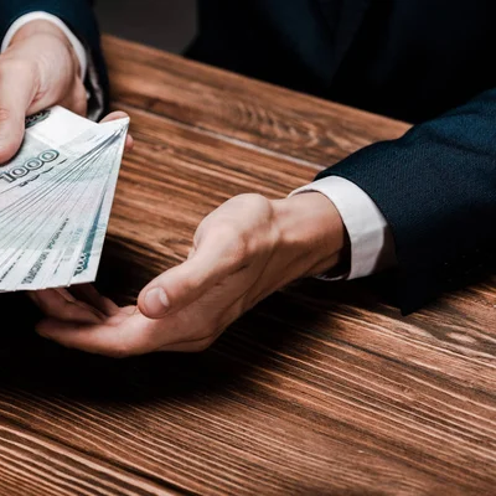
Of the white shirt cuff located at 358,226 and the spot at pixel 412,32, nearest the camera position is the white shirt cuff located at 358,226.
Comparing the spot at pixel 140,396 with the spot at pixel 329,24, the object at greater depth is the spot at pixel 329,24.
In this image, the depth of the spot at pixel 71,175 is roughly 74.9 cm.
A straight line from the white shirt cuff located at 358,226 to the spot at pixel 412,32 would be 30.8 cm long.
